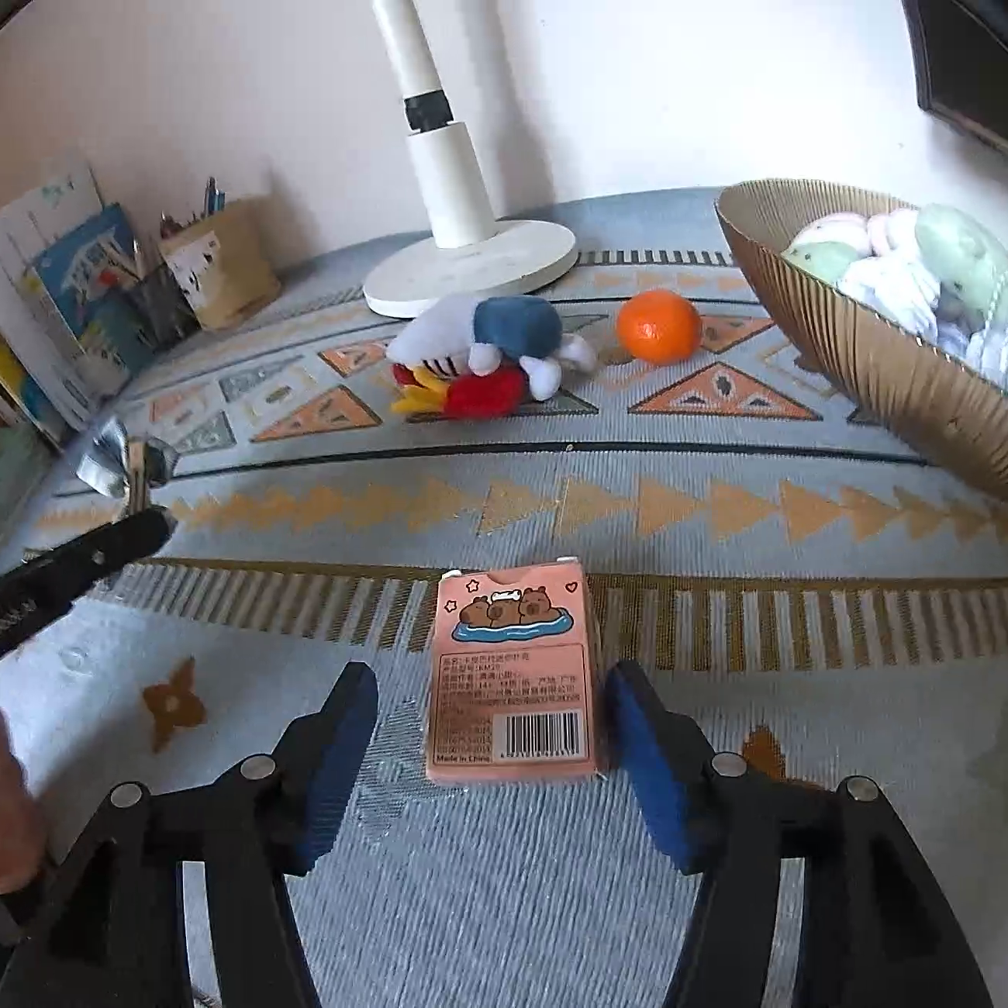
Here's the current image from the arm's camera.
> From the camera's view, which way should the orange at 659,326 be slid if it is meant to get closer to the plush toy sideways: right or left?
left
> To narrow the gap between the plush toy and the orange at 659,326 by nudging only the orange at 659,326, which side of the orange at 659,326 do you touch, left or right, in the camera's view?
right
